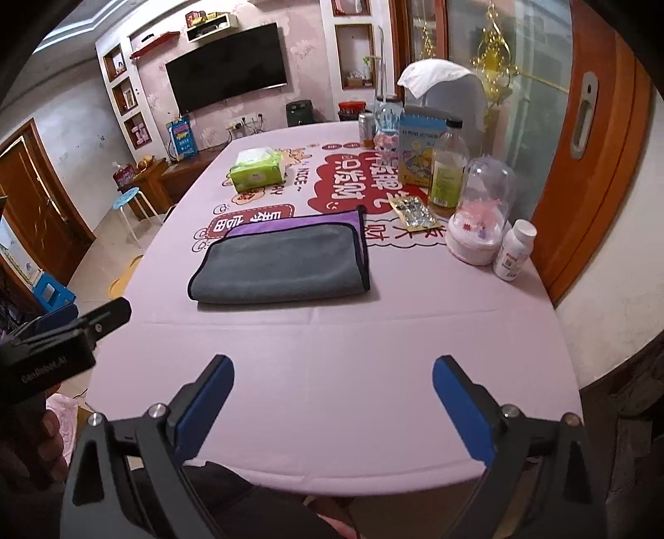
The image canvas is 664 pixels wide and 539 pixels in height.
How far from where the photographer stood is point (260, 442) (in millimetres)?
261

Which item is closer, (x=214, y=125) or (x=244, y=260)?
(x=244, y=260)

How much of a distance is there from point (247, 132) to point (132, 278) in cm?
214.6

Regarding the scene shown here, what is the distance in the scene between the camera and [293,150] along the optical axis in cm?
76.7

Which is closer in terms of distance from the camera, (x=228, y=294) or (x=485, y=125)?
(x=228, y=294)

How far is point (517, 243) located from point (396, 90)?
1602 mm

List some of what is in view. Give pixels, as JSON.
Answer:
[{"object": "glass dome", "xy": [482, 215]}]

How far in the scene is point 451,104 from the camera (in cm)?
48.8

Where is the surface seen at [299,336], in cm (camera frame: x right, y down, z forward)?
(-4.9, 7.2, 34.9)

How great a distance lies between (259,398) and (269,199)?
0.457 meters

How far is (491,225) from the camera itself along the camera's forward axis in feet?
1.182

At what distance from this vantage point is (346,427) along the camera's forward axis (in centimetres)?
26.6

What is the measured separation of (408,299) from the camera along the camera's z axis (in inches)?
14.48

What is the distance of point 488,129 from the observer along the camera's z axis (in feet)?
1.681

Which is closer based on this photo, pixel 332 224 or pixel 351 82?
pixel 332 224

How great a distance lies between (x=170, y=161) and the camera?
207.4 cm

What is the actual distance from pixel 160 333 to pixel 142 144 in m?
2.824

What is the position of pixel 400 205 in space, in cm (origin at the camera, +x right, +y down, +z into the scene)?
(13.8, -16.6, 49.7)
